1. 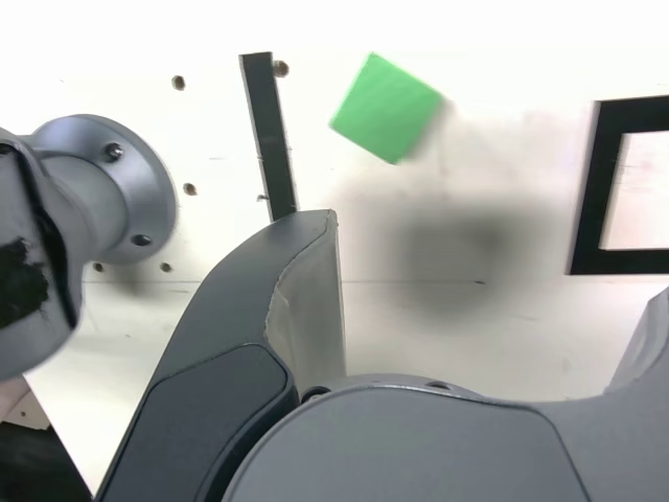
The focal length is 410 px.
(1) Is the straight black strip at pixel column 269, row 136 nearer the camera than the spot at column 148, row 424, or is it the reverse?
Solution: The spot at column 148, row 424 is the nearer one.
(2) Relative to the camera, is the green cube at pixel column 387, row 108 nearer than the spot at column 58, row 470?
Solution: yep
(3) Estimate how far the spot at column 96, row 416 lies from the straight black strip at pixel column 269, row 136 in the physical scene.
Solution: Looks like 34.7cm.
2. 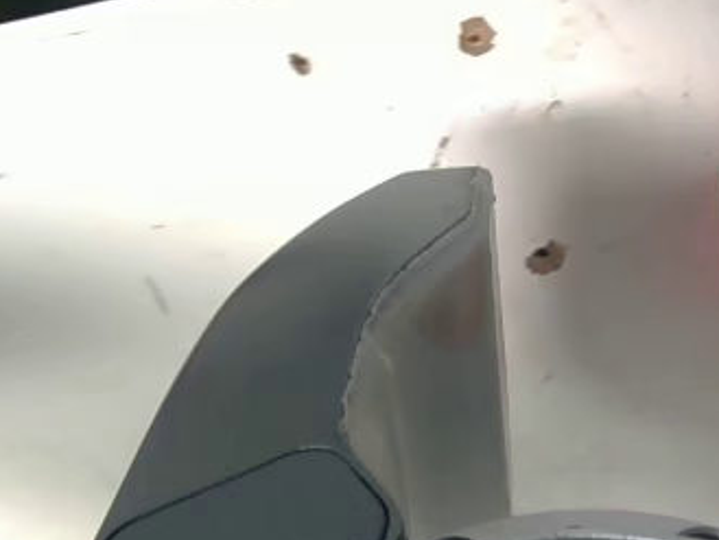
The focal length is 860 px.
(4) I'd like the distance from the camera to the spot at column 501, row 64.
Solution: Somewhere near 17.1cm.
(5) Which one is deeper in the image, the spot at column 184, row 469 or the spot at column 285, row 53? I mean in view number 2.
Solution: Probably the spot at column 285, row 53.
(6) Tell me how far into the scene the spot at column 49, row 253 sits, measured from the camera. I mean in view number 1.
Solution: Depth: 20.5cm.
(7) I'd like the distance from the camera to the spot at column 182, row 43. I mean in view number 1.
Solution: I'd say 23.2cm.
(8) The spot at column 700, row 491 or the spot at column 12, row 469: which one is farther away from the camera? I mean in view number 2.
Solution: The spot at column 12, row 469 is the farther one.
